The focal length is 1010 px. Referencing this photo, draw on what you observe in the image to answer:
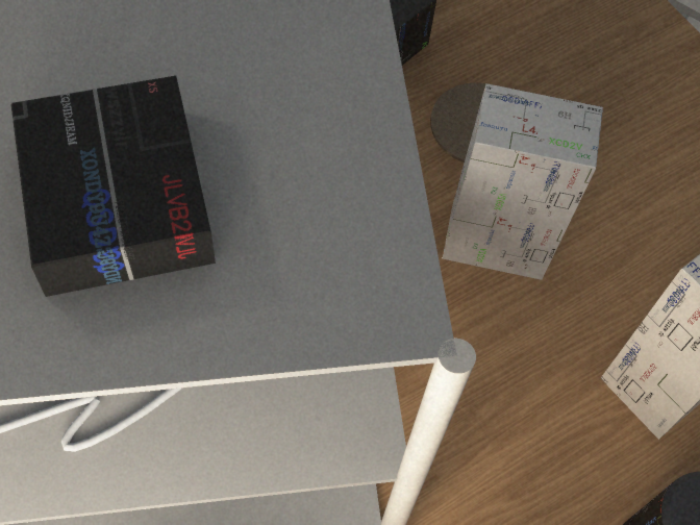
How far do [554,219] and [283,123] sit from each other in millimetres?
365

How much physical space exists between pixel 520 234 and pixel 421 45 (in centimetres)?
26.1

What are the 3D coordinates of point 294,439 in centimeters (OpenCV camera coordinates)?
(-3.4, 10.6, 60.6)

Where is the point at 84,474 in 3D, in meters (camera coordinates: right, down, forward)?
(-0.155, 0.124, 0.589)

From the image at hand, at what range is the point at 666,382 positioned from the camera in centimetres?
76.2

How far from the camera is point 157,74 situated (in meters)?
0.499

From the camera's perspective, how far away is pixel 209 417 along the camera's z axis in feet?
1.999

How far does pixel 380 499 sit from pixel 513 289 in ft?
0.725

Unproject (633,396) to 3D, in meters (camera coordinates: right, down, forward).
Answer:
(0.229, 0.108, 0.813)

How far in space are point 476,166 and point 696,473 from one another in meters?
0.267

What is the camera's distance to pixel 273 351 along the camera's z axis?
43.2 cm

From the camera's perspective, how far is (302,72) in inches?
19.85

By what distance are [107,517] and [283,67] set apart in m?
0.415

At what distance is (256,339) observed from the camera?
434mm

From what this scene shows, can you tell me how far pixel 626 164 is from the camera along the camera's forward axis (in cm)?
94.7

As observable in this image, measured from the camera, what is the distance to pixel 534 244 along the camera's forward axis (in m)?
0.834

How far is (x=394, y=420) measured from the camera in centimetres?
61.5

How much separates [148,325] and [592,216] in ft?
1.893
